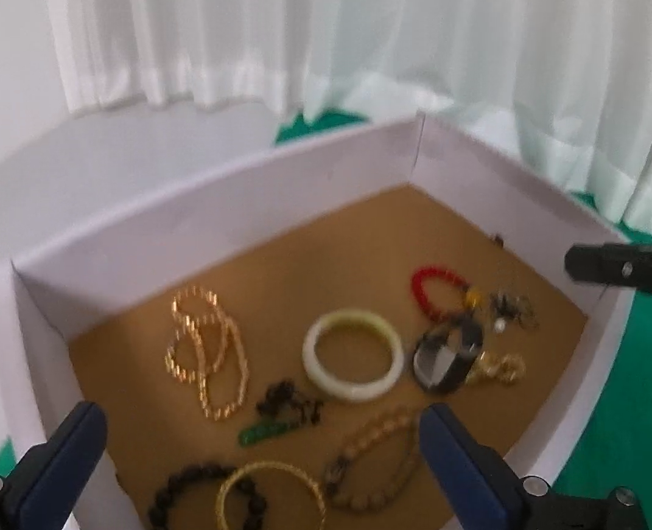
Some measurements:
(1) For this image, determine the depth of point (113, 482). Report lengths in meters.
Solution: about 0.172 m
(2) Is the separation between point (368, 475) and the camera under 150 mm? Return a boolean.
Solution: false
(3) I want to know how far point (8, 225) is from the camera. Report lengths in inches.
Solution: about 15.2 in
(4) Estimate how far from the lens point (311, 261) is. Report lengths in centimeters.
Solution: about 35.3 cm
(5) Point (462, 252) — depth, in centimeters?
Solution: about 39.0 cm
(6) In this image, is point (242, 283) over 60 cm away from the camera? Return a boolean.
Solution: false
